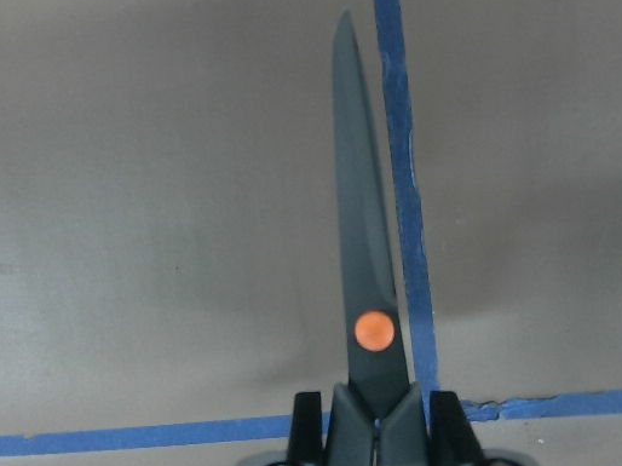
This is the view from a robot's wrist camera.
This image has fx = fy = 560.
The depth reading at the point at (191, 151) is 242 millimetres.
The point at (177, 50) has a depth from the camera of 238 millimetres.
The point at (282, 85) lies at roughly 234 millimetres from the camera.
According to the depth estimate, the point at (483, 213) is 230 millimetres from the camera.
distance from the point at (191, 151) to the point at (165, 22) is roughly 55 millimetres
